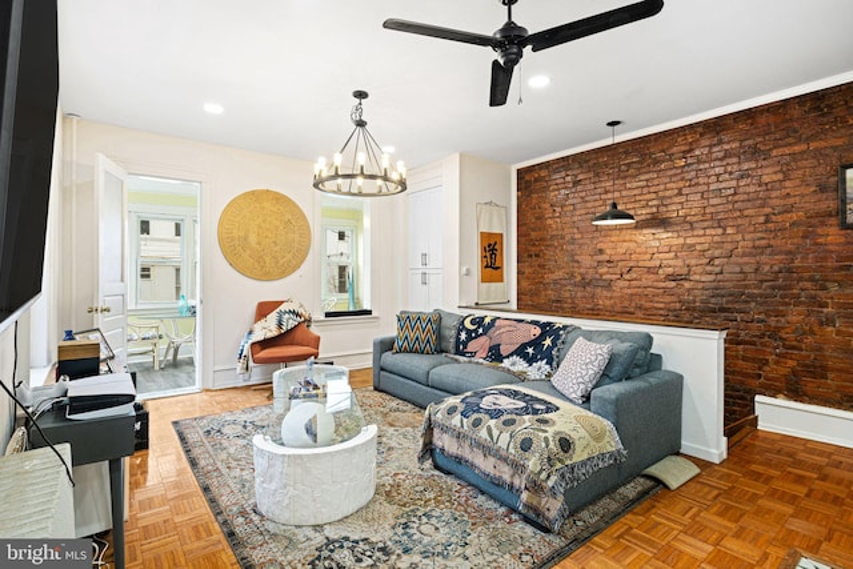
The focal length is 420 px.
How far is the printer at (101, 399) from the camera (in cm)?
165.9
